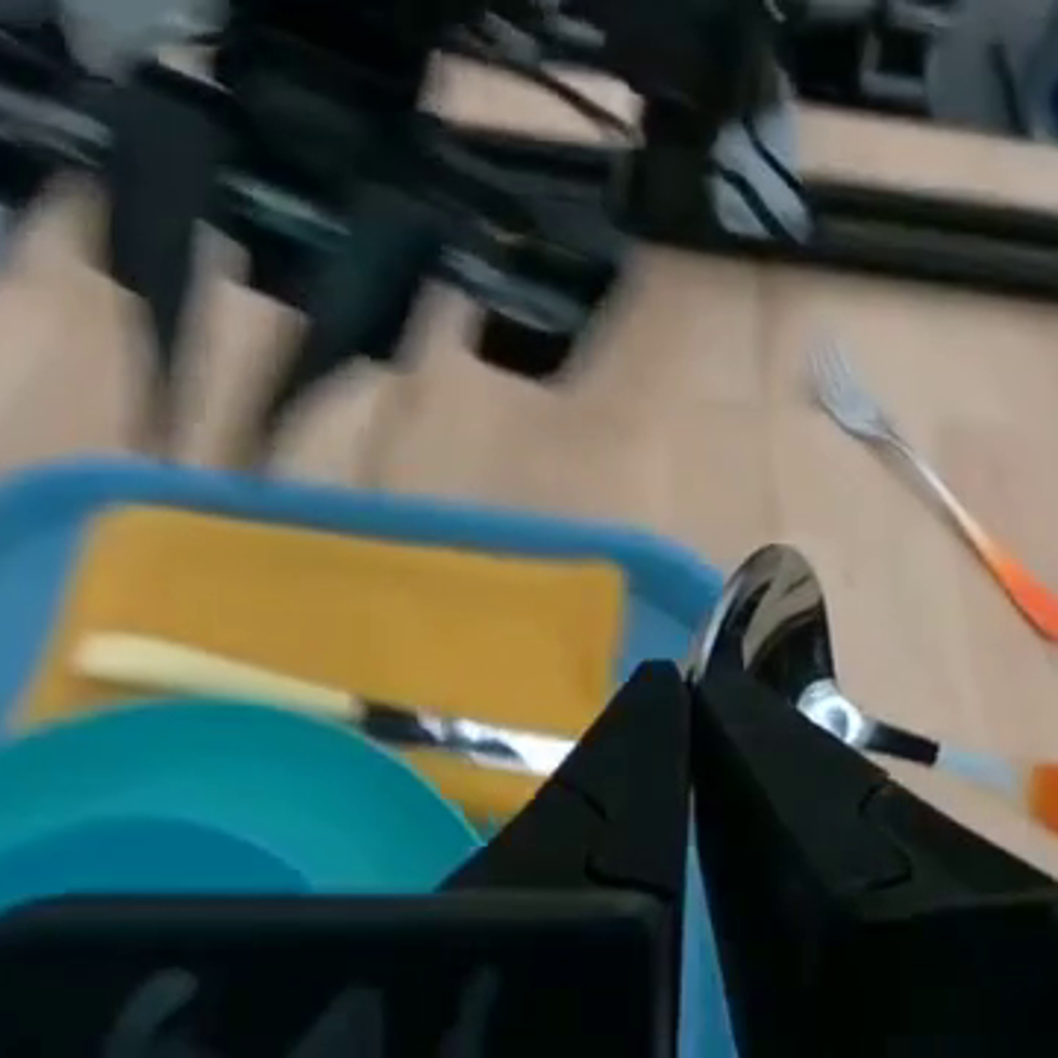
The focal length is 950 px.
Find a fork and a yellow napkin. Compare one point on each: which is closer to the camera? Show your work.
Fork: at (853, 407), depth ≈ 50.8 cm
Yellow napkin: at (459, 633), depth ≈ 39.4 cm
Compare the depths: 39.4 < 50.8
Closer to the camera: yellow napkin
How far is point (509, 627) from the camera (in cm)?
39.6
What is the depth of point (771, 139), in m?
0.544
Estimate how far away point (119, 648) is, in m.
0.362
